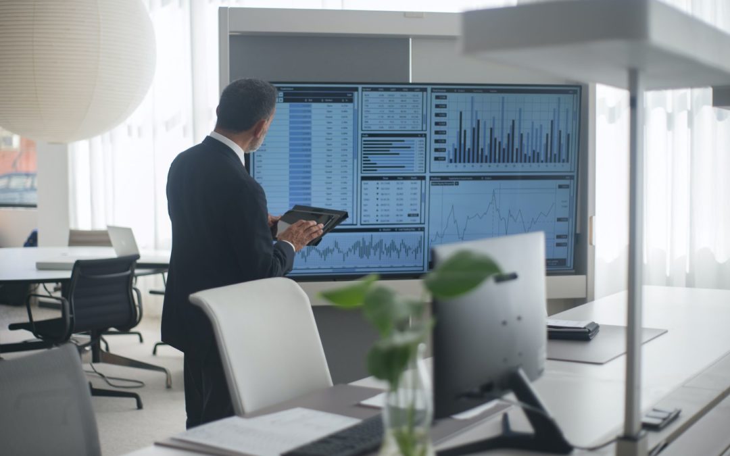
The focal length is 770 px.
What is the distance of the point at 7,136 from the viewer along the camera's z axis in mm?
8688

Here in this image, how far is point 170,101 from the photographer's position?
21.7 feet

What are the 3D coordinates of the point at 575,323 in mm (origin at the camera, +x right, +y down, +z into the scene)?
(689, 314, 2518)

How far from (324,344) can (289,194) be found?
0.73 meters

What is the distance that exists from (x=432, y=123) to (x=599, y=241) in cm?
221

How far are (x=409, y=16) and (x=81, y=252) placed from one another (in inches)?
113

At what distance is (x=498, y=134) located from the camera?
357cm

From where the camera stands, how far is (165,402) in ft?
14.4

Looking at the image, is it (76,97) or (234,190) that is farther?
(76,97)

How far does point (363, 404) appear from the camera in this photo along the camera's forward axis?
1.75 meters

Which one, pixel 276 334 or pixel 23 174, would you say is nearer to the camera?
pixel 276 334

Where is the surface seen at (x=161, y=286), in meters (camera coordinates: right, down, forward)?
(-1.83, 0.53, 6.91)

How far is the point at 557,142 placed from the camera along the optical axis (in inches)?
142

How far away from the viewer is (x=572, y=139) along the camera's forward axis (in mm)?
3635

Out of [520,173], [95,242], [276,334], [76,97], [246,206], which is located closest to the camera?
[276,334]

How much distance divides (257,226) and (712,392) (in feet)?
4.54

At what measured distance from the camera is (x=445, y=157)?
3.54 m

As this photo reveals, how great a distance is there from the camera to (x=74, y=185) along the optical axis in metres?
7.16

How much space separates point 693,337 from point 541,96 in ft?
4.91

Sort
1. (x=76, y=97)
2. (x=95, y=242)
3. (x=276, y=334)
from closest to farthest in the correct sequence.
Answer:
1. (x=276, y=334)
2. (x=76, y=97)
3. (x=95, y=242)

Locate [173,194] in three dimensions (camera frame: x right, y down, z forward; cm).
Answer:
(-65, -11, 262)

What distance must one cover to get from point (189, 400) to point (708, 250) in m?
3.64

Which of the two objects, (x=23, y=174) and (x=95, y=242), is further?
(x=23, y=174)
